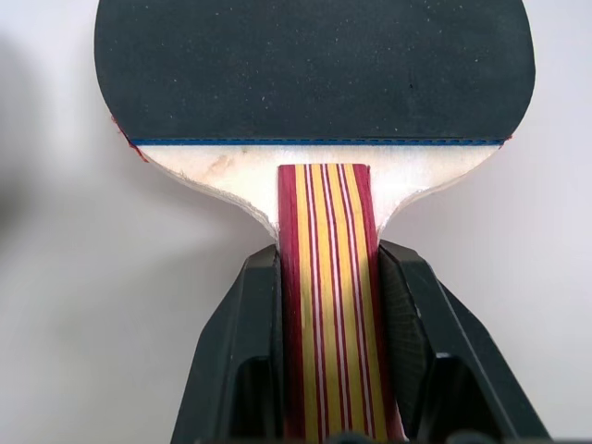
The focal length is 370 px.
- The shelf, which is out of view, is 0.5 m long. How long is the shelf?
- 0.5 m
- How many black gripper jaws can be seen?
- There are two black gripper jaws.
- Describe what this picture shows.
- A black gripper holds a table tennis paddle by its red and yellow striped handle, with its dark rubber face at the top, against a plain pale surface.
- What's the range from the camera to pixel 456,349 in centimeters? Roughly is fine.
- 6 cm
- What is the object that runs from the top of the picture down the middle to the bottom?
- A table tennis paddle
